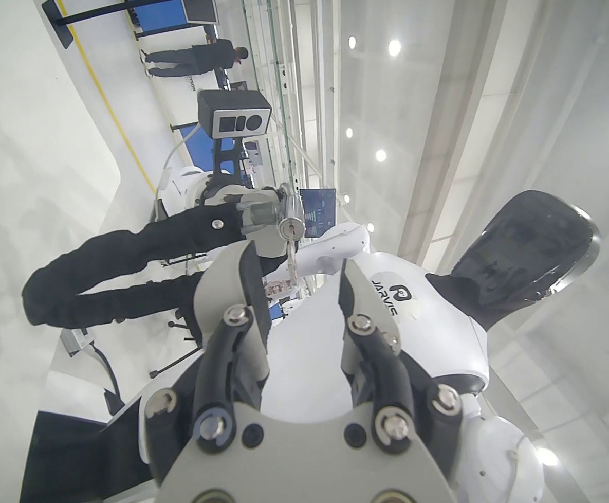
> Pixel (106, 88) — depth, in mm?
Roughly 2206 mm
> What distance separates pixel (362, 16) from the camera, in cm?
Roughly 428.3 cm
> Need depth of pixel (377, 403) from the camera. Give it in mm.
Roughly 64 mm
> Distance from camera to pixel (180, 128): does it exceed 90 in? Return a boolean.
True
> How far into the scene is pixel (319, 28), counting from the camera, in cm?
Roughly 441.0 cm
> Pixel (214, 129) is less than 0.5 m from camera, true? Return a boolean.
True
